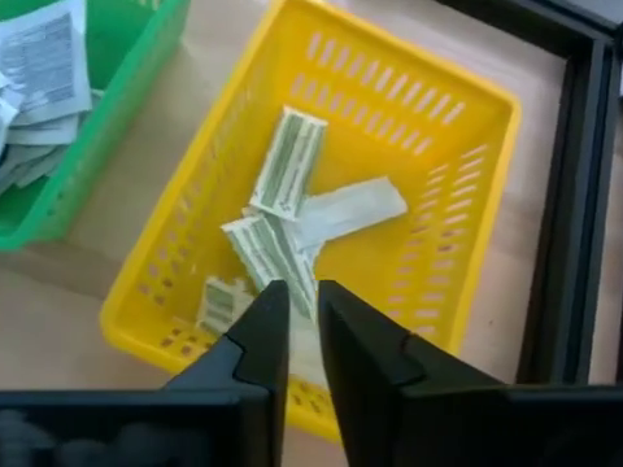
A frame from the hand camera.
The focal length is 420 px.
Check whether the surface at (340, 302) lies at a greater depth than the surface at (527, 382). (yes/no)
No.

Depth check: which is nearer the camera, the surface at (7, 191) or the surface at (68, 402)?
The surface at (68, 402).

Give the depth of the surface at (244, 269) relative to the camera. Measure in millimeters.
191 millimeters.

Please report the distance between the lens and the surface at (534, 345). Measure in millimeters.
220 millimeters.

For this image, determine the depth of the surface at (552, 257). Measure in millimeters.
230 millimeters.

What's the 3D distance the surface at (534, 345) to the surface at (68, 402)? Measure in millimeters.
231 millimeters.

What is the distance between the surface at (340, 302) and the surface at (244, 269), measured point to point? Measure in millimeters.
102 millimeters.

